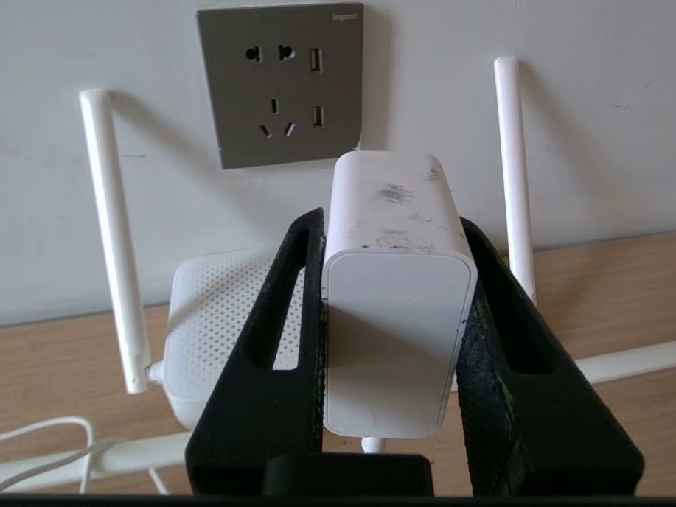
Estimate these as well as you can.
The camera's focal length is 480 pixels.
Sweeping across the image from its right edge, which of the dark grey wall socket located at x=284, y=49 or the small white cube-shaped adapter located at x=399, y=270 would the gripper draw level with first? Answer: the small white cube-shaped adapter
Cutting a taut straight cable from the camera to each object, which object, the small white cube-shaped adapter located at x=399, y=270 or the dark grey wall socket located at x=284, y=49, gets the shorter cable? Answer: the small white cube-shaped adapter
Does reaching the dark grey wall socket located at x=284, y=49 with the camera take a longer move than reaching the small white cube-shaped adapter located at x=399, y=270? Answer: yes
If a cursor that belongs on the dark grey wall socket located at x=284, y=49 sat on the small white cube-shaped adapter located at x=399, y=270 instead, which way would it be off, left or right? Answer: right
